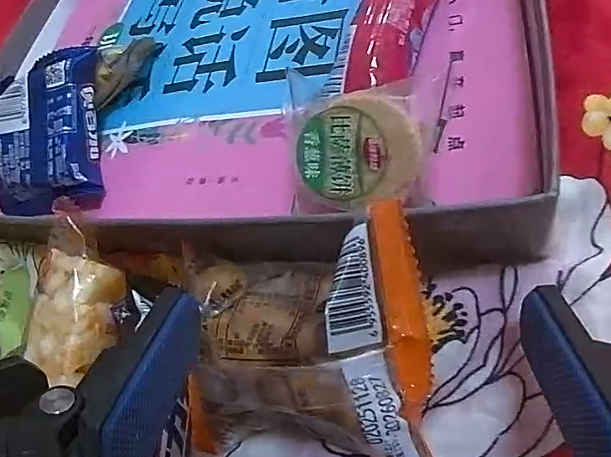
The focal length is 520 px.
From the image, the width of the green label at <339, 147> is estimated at 2.7 cm.
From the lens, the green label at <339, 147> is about 14.3 cm away.
